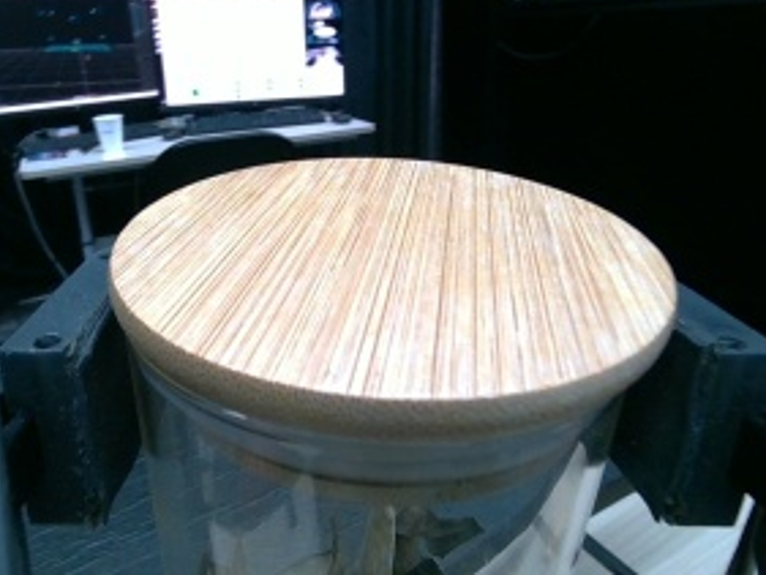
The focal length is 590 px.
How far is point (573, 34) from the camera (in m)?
1.375
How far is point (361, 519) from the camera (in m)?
0.061
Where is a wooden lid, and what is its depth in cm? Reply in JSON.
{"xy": [377, 298], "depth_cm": 6.9}
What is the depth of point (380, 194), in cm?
10.0
